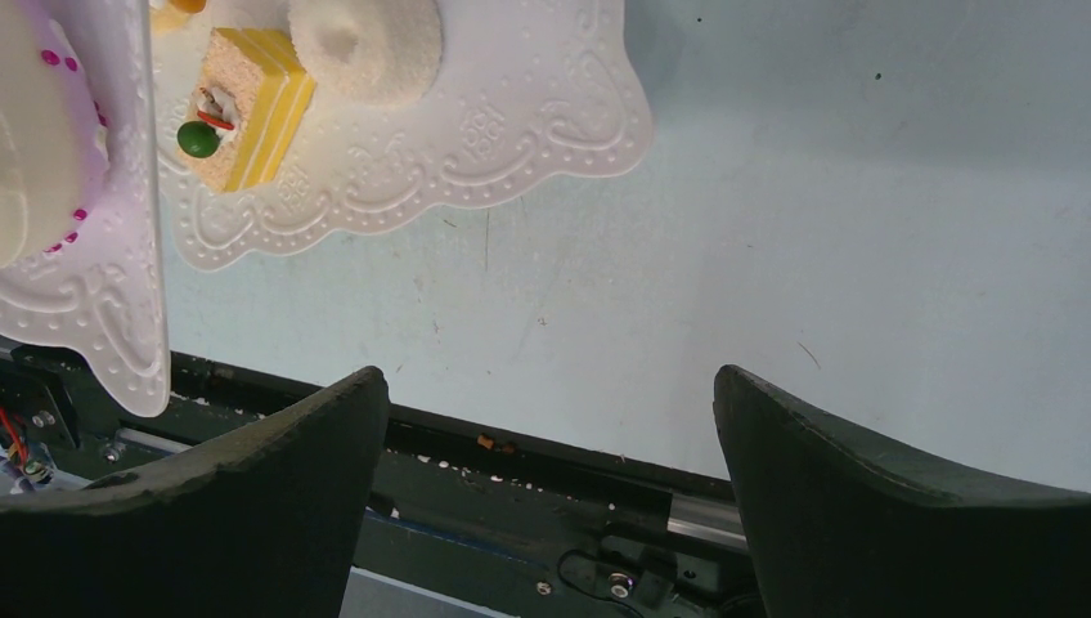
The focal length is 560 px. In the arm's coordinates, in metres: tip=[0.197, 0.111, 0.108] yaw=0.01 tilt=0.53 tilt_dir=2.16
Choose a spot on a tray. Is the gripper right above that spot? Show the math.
Tray: at (531, 112)
Where the gripper would land: (625, 249)
Gap right in the picture ≈ -0.037 m
Gap up in the picture ≈ 0.057 m
Picture right, in the arm's axes = (cos(yaw), sin(yaw)) = (cos(0.01), sin(0.01)) = (1.000, 0.010)
Picture up, in the arm's axes = (-sin(yaw), cos(yaw)) = (-0.010, 1.000)
Move = gap right × picture right + gap up × picture up = -0.037 × (1.000, 0.010) + 0.057 × (-0.010, 1.000) = (-0.038, 0.057) m
New position = tip + move = (0.197, 0.111) + (-0.038, 0.057) = (0.159, 0.168) m
Distance to move = √((-0.038)² + 0.057²) = 0.069 m
Lined up (within 0.02 m)? 0.069 ≥ 0.02, so no
